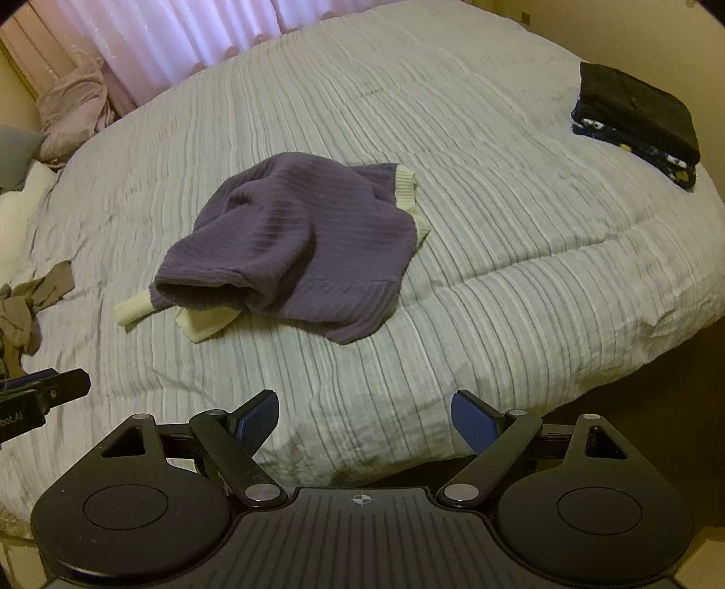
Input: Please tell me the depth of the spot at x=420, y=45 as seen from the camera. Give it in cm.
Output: Maybe 75.3 centimetres.
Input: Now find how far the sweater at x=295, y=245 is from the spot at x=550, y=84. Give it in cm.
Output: Approximately 74.6 centimetres.
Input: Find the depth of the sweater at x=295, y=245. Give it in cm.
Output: Depth: 41.9 centimetres.
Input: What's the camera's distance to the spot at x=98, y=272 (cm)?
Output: 58.6 centimetres, roughly.
